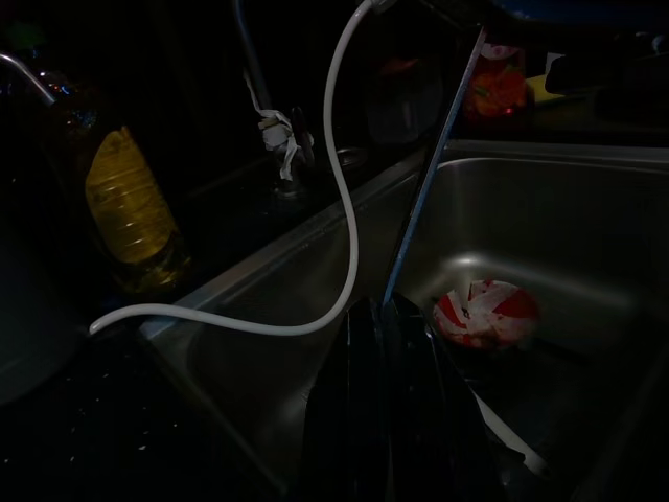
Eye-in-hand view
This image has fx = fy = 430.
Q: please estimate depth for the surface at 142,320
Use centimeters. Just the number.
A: 42.6
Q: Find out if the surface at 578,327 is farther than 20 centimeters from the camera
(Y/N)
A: Y.
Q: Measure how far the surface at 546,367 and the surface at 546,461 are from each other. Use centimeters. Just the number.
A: 11.8
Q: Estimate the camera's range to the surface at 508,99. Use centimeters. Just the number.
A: 63.7
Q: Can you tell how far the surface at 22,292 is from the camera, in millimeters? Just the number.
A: 339
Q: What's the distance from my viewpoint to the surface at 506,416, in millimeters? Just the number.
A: 470
